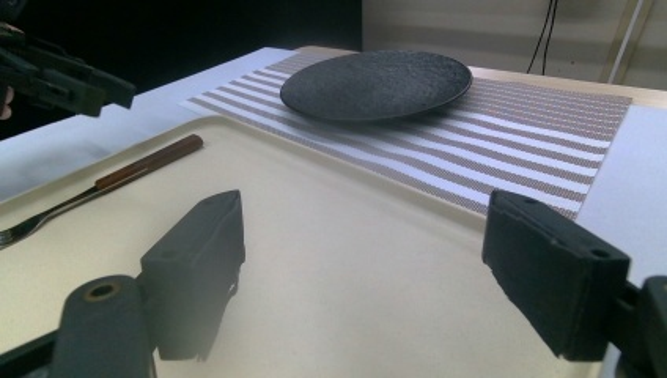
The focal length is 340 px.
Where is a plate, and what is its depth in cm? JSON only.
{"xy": [376, 85], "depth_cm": 40.1}
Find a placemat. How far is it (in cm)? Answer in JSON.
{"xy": [519, 139], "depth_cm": 28.6}
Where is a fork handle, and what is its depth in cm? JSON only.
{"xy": [191, 144], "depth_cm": 33.1}
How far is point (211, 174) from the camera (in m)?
0.297
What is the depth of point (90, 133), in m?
0.411
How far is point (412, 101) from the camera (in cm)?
34.7
